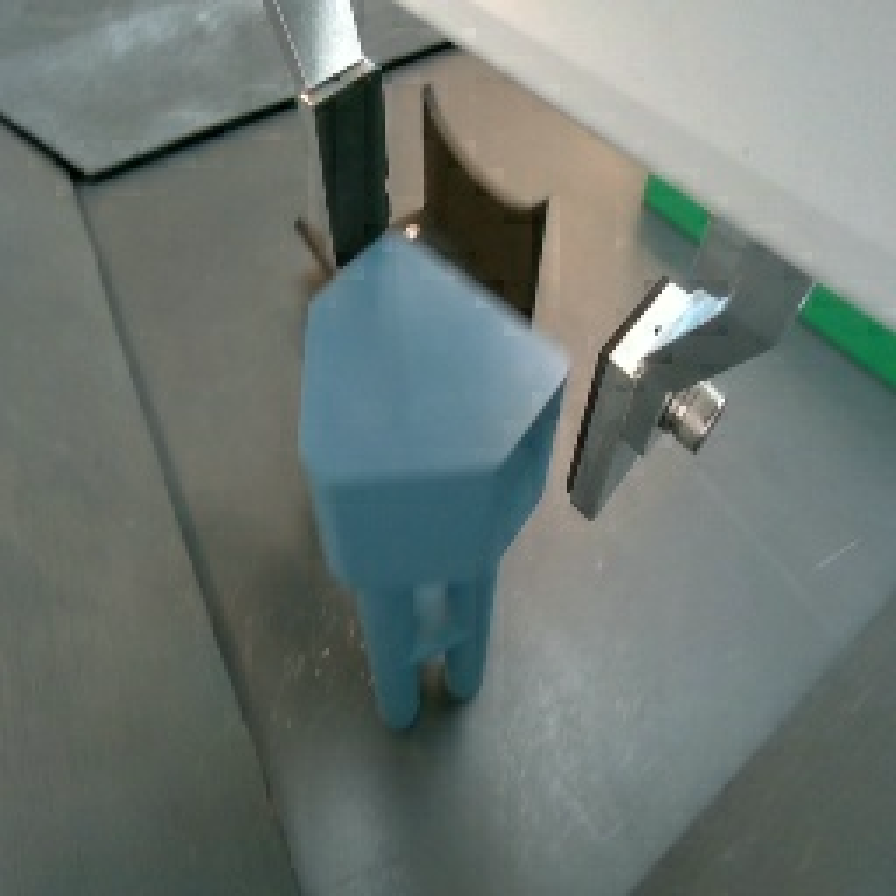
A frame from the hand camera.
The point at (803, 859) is 1.4 inches above the tabletop.
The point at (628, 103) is 8.3 inches above the tabletop.
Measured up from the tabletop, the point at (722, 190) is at 8.2 inches.
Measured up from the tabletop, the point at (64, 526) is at 1.9 inches.
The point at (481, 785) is 0.0 inches above the tabletop.
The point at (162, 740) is 1.4 inches above the tabletop.
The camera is 9.7 inches above the tabletop.
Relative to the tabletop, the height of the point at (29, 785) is 2.6 inches.
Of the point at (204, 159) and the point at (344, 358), the point at (204, 159) is lower.
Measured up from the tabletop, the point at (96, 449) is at 1.3 inches.
